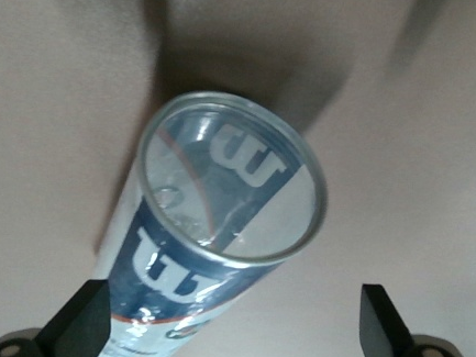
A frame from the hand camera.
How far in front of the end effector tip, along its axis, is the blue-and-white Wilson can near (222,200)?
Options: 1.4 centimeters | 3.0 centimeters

3.0 centimeters

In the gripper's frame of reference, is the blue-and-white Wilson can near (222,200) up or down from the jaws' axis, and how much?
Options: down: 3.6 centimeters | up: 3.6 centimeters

up: 3.6 centimeters

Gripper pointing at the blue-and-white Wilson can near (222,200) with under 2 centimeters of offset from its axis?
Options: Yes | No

No

